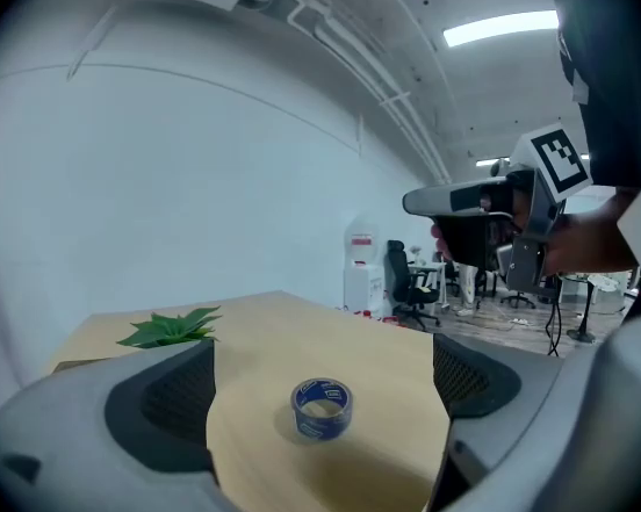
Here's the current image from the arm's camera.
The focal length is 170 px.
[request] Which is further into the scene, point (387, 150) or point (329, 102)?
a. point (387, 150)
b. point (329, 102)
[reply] a.
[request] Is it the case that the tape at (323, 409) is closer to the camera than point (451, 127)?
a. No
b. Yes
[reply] b.
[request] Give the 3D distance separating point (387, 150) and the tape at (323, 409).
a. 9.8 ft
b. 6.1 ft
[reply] a.
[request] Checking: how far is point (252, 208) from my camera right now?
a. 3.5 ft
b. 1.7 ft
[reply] a.
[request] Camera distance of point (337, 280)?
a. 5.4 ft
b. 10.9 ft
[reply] a.
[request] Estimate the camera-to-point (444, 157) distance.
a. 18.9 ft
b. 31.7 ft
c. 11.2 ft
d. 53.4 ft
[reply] c.
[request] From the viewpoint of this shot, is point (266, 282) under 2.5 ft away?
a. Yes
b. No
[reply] b.
